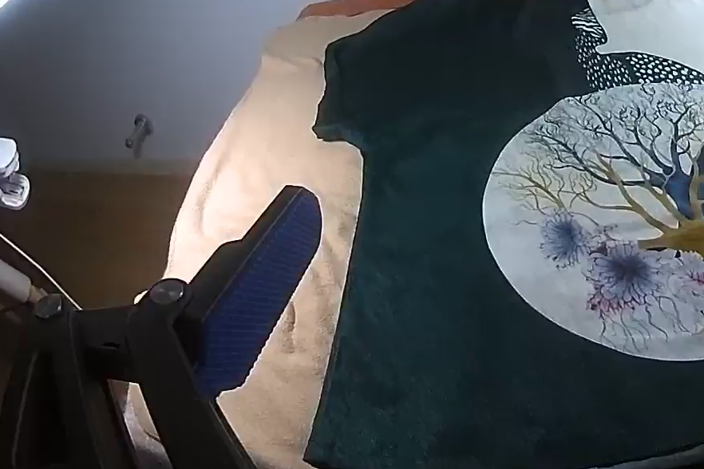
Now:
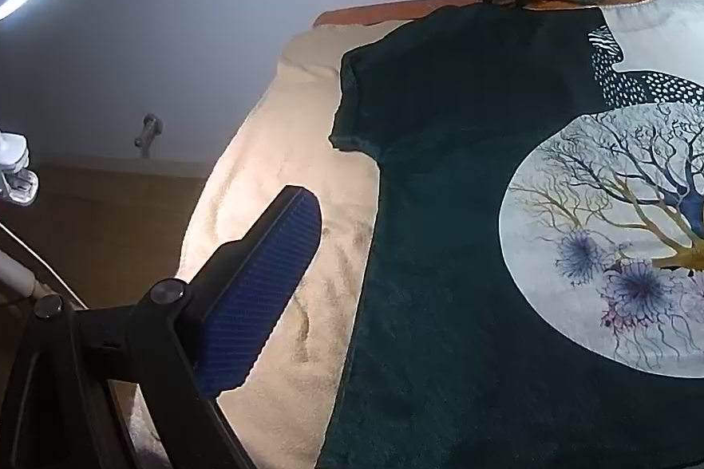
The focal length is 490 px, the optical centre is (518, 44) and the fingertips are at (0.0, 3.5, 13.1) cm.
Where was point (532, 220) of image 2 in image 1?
[516, 204]
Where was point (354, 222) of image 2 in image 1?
[338, 211]
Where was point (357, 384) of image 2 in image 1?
[342, 373]
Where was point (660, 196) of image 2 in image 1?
[645, 177]
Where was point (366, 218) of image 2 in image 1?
[350, 206]
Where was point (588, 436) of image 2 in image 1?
[576, 421]
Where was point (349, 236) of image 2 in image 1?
[333, 225]
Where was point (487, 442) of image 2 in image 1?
[473, 428]
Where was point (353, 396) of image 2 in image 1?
[338, 385]
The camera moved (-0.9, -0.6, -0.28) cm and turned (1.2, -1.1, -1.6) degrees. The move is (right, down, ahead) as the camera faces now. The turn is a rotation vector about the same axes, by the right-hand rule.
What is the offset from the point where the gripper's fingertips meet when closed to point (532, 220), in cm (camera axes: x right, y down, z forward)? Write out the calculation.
In image 1: (516, 204)
Lens distortion: too large to triangulate
Depth by eye: about 34.5 cm
Right of the camera: about 1.0 cm
Down from the camera: about 13.0 cm
From the fingertips = (right, down, depth) - fingertips = (1.0, 13.0, 34.5) - (0.0, 3.5, 13.1) = (1.0, 9.5, 21.4) cm
Would closing now pinch that exact spot? no
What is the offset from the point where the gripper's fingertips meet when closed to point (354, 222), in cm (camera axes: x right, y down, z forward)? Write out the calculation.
In image 1: (338, 211)
Lens distortion: too large to triangulate
Depth by eye: about 34.5 cm
Right of the camera: about -12.6 cm
Down from the camera: about 13.7 cm
From the fingertips = (right, down, depth) - fingertips = (-12.6, 13.7, 34.5) - (0.0, 3.5, 13.1) = (-12.6, 10.2, 21.4) cm
Would closing now pinch that exact spot? no
